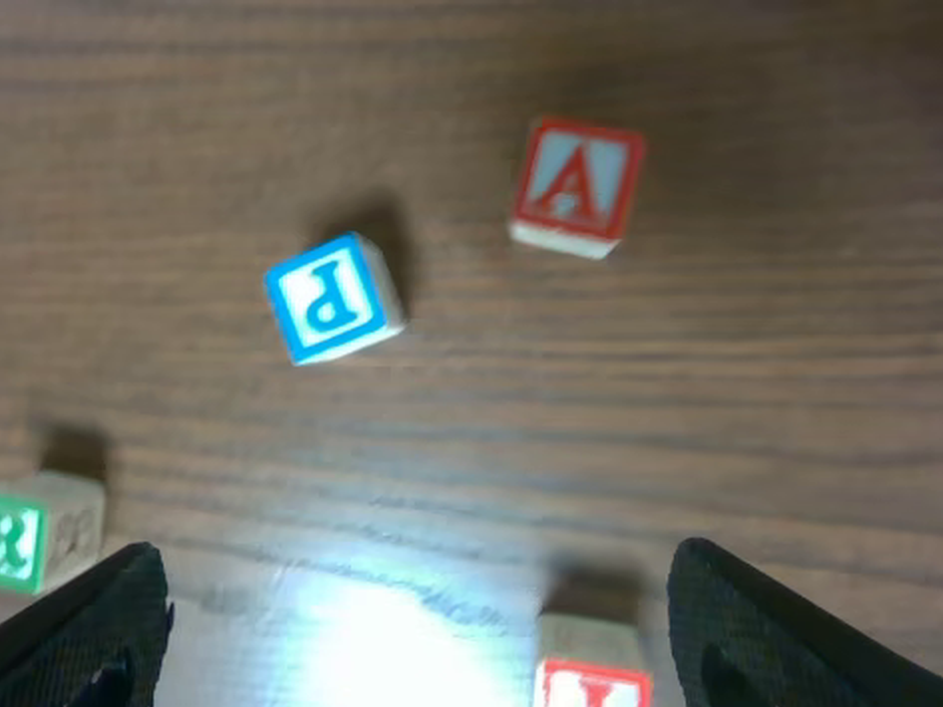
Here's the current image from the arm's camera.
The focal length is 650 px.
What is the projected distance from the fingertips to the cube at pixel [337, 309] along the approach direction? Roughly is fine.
104 millimeters
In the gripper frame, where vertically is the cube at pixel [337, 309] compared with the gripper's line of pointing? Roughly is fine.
up 5 millimeters
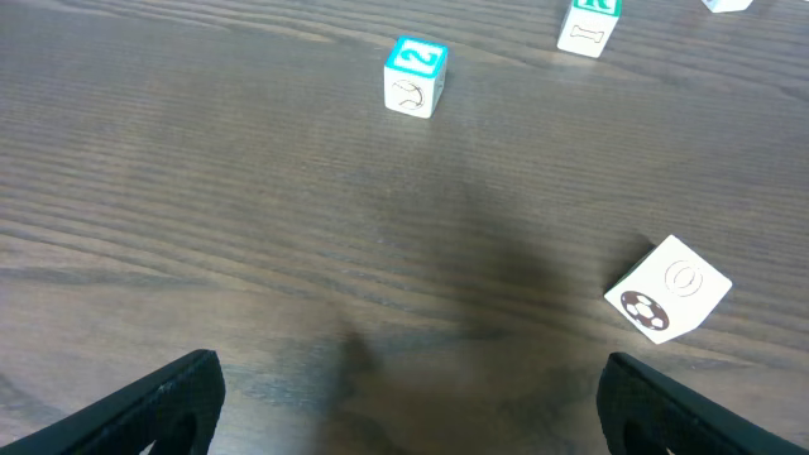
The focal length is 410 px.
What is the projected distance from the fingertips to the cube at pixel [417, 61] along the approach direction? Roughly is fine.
171 millimeters
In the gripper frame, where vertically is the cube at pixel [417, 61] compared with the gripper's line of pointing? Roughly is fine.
up 55 millimeters
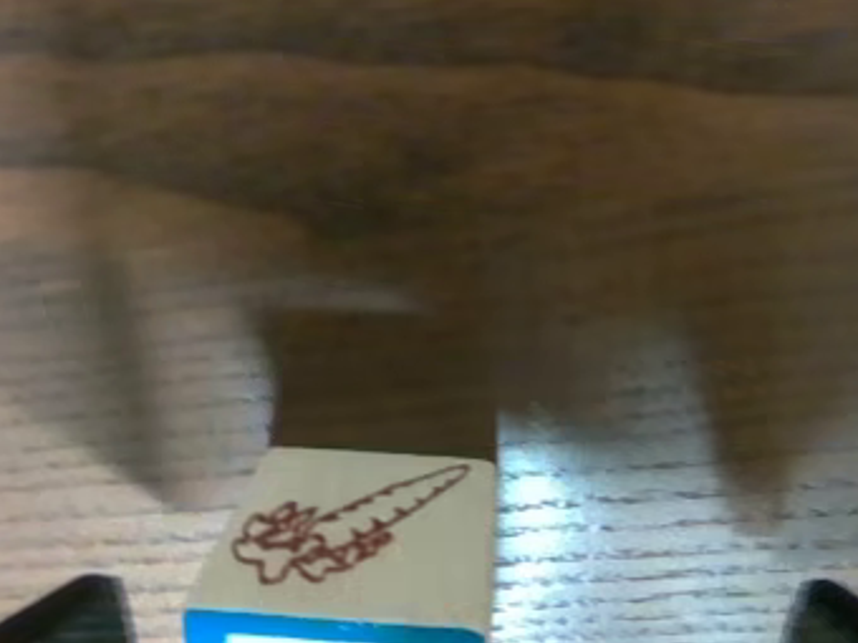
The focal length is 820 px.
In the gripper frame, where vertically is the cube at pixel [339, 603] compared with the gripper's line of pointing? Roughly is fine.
up 15 millimeters
